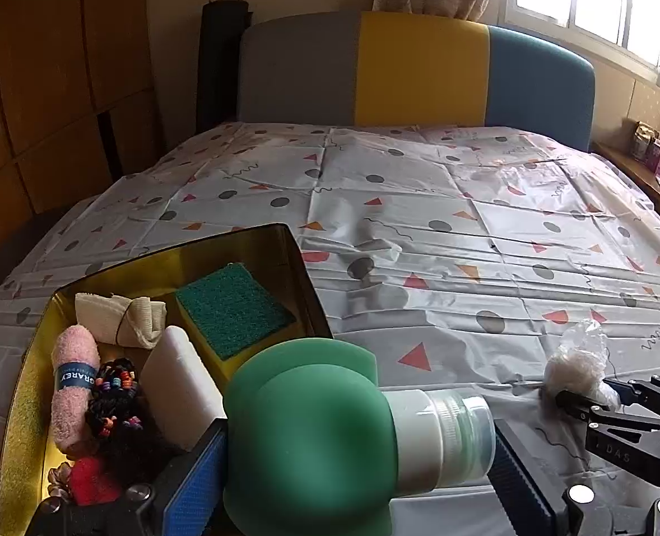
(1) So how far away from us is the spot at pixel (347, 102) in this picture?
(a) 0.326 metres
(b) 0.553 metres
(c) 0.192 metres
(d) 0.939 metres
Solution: d
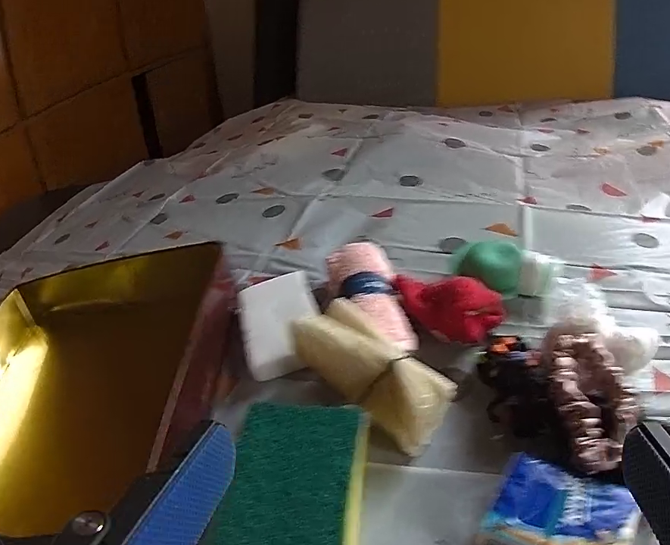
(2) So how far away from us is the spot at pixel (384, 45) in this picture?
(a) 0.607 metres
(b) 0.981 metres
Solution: b
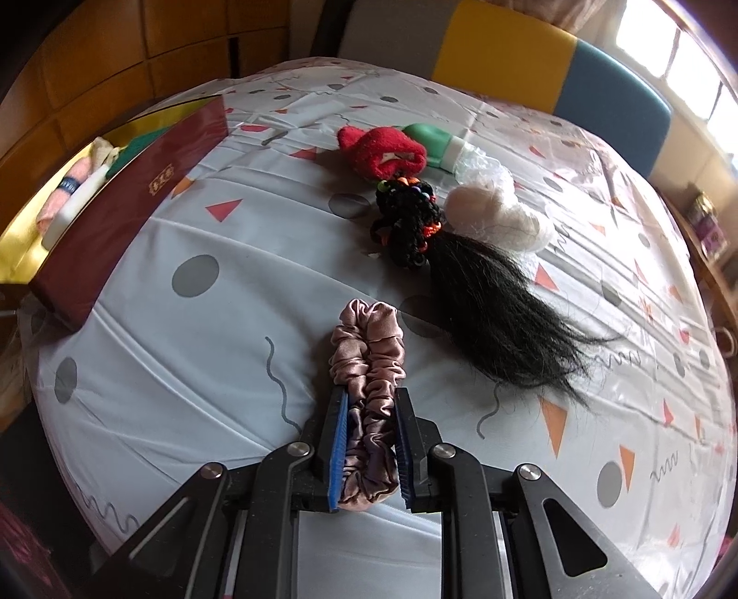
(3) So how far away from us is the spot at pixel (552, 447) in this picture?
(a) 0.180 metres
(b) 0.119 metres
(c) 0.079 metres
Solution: b
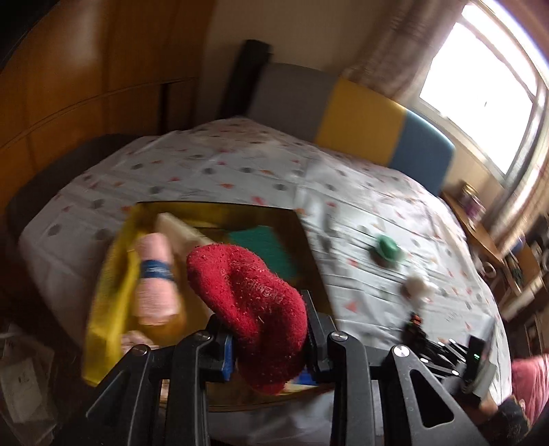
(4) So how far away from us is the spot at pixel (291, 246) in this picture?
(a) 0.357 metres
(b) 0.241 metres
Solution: a
